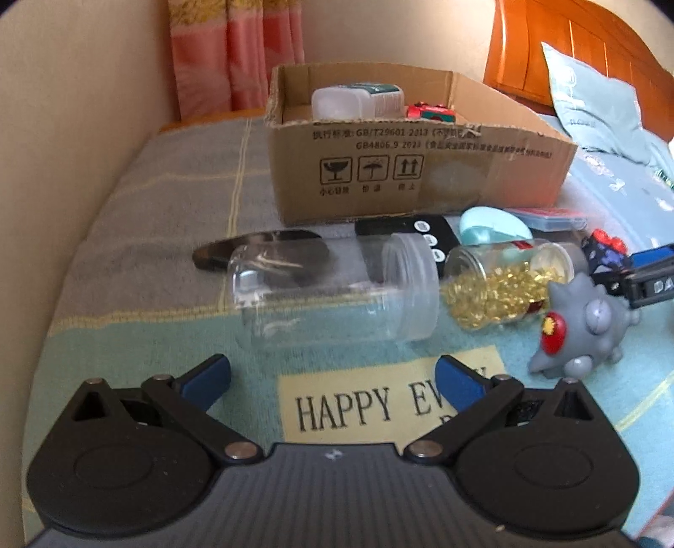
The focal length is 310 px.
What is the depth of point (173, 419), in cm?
6.9
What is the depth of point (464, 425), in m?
0.067
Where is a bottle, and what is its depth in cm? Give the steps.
Position in the image: (300, 291)
Edge pixels: (330, 239), (336, 343)
Apparent size = √((336 − 330)² + (343 − 239)²) = 104 px
Real size ≈ 4.9 cm
Depth = focal length × real size ÷ apparent size = 310 × 4.9 ÷ 104 = 14.6 cm
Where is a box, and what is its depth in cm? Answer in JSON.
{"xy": [499, 157], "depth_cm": 19.3}
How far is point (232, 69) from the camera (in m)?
0.418
